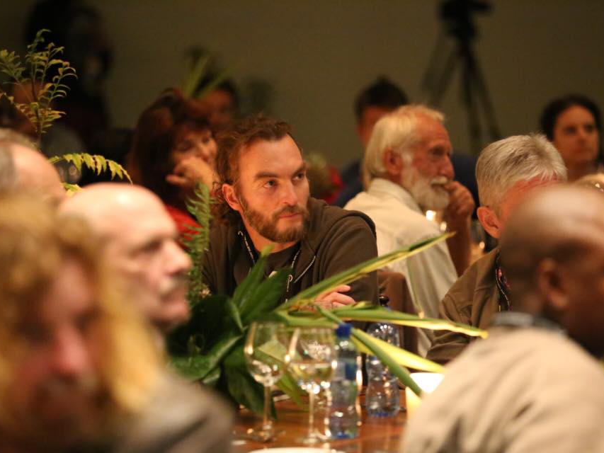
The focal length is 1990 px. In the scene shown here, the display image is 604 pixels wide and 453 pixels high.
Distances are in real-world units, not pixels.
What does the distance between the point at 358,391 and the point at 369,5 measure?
35.8 feet

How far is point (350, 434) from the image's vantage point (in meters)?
4.11

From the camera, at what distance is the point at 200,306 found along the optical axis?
4.31 meters

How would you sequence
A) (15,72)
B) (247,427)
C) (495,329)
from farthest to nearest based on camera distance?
1. (15,72)
2. (247,427)
3. (495,329)

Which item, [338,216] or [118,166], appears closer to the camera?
[118,166]

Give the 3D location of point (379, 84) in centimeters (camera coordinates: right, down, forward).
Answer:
(49, -89, 1255)

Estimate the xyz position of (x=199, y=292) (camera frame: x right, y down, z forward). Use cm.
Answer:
(-22, 14, 430)

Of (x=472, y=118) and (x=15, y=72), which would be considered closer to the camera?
(x=15, y=72)

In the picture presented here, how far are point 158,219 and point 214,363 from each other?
0.99 m

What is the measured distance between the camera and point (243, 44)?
15.2 m

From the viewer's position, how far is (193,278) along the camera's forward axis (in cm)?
425

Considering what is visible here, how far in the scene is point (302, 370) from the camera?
4.00 metres

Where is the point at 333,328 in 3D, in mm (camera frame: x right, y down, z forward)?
(64, 206, 4016)

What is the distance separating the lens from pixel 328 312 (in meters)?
4.15

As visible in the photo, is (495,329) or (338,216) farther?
(338,216)

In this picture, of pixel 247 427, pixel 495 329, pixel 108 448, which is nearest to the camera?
pixel 108 448

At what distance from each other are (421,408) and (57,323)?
83 centimetres

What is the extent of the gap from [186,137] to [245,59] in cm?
654

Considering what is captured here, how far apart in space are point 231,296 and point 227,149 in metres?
0.72

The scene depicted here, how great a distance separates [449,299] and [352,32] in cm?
952

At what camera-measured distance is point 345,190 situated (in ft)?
34.3

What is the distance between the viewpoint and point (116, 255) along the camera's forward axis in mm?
3179

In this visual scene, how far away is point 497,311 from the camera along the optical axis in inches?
221
